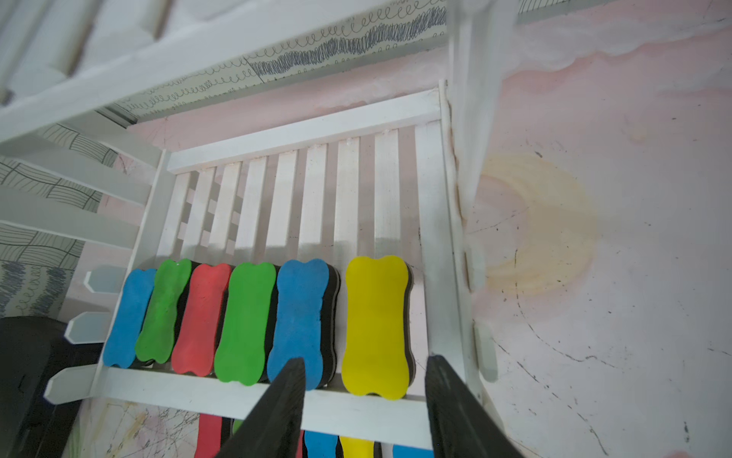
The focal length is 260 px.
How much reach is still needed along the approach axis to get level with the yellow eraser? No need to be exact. Approximately 5 cm.
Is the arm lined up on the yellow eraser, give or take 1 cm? No.
